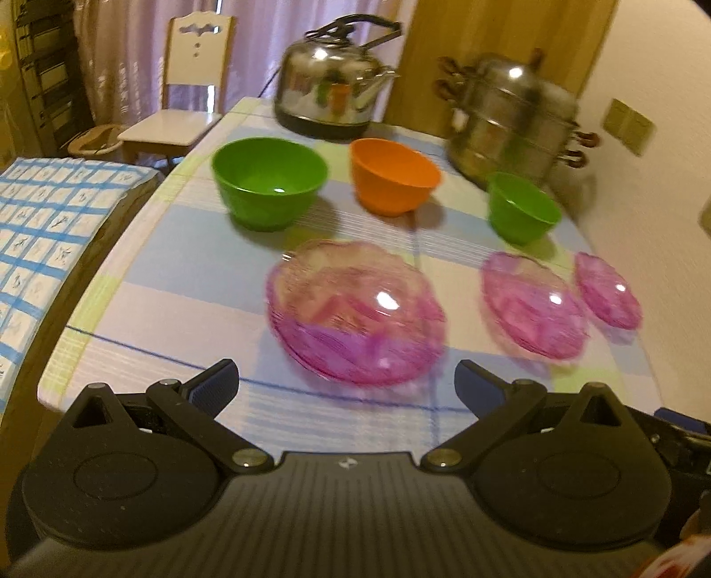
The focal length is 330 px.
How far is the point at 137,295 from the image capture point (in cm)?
30.4

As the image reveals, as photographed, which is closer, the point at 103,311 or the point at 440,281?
the point at 103,311

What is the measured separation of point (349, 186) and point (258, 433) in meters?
0.410

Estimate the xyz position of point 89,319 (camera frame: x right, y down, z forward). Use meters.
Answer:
(-0.267, 0.040, 0.268)

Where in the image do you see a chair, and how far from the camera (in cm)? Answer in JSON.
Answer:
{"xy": [172, 126], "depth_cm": 128.5}

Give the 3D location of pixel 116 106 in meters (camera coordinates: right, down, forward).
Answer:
(-1.414, -1.072, 1.460)

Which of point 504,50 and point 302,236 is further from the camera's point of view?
point 504,50

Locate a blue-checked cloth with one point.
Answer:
[45,231]

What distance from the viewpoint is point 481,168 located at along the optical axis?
0.618 metres

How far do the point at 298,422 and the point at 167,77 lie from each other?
1793 mm

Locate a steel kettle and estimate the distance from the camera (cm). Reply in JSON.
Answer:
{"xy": [331, 89], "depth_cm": 56.4}

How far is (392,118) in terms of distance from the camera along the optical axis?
2.566ft

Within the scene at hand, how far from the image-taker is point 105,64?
1243mm

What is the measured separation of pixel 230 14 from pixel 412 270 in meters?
1.619

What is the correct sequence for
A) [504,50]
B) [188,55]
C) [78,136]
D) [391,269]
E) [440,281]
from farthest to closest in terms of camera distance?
1. [78,136]
2. [188,55]
3. [504,50]
4. [440,281]
5. [391,269]

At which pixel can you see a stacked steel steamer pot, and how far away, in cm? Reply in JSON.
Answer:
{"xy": [510, 124], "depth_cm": 53.7}

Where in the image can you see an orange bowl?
[393,176]

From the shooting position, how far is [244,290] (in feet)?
1.138

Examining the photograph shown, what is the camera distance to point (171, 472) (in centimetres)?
5.0

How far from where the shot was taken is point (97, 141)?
4.557 feet

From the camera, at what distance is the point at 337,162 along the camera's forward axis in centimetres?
58.3

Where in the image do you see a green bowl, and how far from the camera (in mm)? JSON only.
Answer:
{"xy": [269, 182], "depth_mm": 453}

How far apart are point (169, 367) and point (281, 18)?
162.0cm
